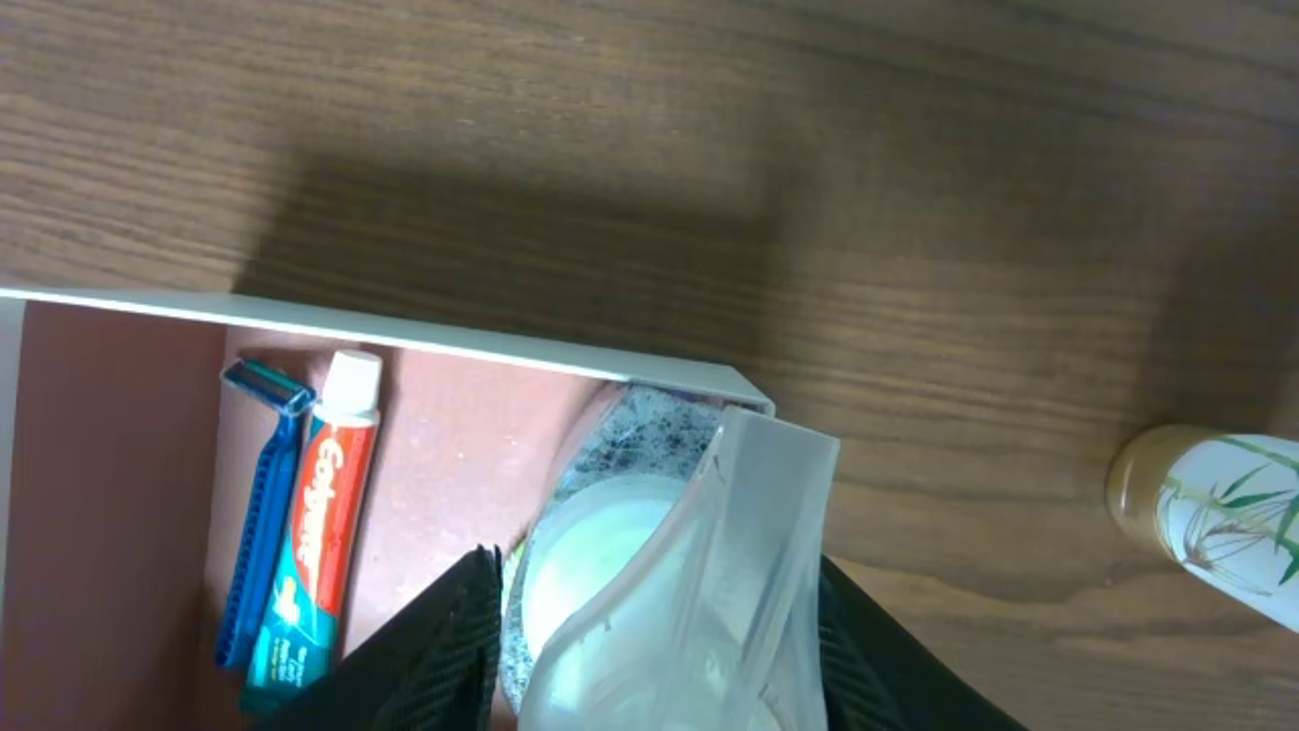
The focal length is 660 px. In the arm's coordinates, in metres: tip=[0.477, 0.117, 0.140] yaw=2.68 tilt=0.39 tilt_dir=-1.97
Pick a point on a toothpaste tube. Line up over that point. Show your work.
Toothpaste tube: pixel (291, 662)
Where the gripper would land: (642, 604)
Error right in the image ≈ -0.132 m
Error up in the image ≈ -0.081 m
Image right, in the arm's axes = (cos(yaw), sin(yaw)) = (cos(2.68), sin(2.68)) = (-0.895, 0.445)
Image up, in the arm's axes = (-sin(yaw), cos(yaw)) = (-0.445, -0.895)
Move = error right × image right + error up × image up = -0.132 × (-0.895, 0.445) + (-0.081) × (-0.445, -0.895) = (0.154, 0.014) m
Goal = tip + move = (0.477, 0.117) + (0.154, 0.014) = (0.631, 0.131) m
Distance to move = √(0.154² + 0.014²) = 0.155 m
Already lined up (within 0.02 m)? 0.155 ≥ 0.02, so no
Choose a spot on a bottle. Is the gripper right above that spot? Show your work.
Bottle: pixel (1202, 486)
Where the gripper would land: (642, 604)
Error right in the image ≈ 0.168 m
Error up in the image ≈ -0.006 m (as if seen from straight overhead; perspective puts the point's pixel above the landing spot)
Image right, in the arm's axes = (cos(yaw), sin(yaw)) = (cos(2.68), sin(2.68)) = (-0.895, 0.445)
Image up, in the arm's axes = (-sin(yaw), cos(yaw)) = (-0.445, -0.895)
Move = error right × image right + error up × image up = 0.168 × (-0.895, 0.445) + (-0.006) × (-0.445, -0.895) = (-0.148, 0.080) m
Goal = tip + move = (0.477, 0.117) + (-0.148, 0.080) = (0.329, 0.197) m
Distance to move = √((-0.148)² + 0.080²) = 0.168 m
Lined up (within 0.02 m)? 0.168 ≥ 0.02, so no
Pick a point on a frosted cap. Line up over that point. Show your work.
Frosted cap: pixel (350, 394)
Where the gripper would land: (642, 604)
Error right in the image ≈ -0.104 m
Error up in the image ≈ 0.018 m
Image right, in the arm's axes = (cos(yaw), sin(yaw)) = (cos(2.68), sin(2.68)) = (-0.895, 0.445)
Image up, in the arm's axes = (-sin(yaw), cos(yaw)) = (-0.445, -0.895)
Move = error right × image right + error up × image up = -0.104 × (-0.895, 0.445) + 0.018 × (-0.445, -0.895) = (0.085, -0.062) m
Goal = tip + move = (0.477, 0.117) + (0.085, -0.062) = (0.562, 0.055) m
Distance to move = √(0.085² + (-0.062)²) = 0.105 m
Already lined up (within 0.02 m)? 0.105 ≥ 0.02, so no
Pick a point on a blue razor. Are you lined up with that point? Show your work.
Blue razor: pixel (250, 374)
Where the gripper would land: (642, 604)
Error right in the image ≈ -0.143 m
Error up in the image ≈ 0.024 m
Image right, in the arm's axes = (cos(yaw), sin(yaw)) = (cos(2.68), sin(2.68)) = (-0.895, 0.445)
Image up, in the arm's axes = (-sin(yaw), cos(yaw)) = (-0.445, -0.895)
Move = error right × image right + error up × image up = -0.143 × (-0.895, 0.445) + 0.024 × (-0.445, -0.895) = (0.117, -0.085) m
Goal = tip + move = (0.477, 0.117) + (0.117, -0.085) = (0.594, 0.032) m
Distance to move = √(0.117² + (-0.085)²) = 0.145 m
Lined up (within 0.02 m)? 0.145 ≥ 0.02, so no
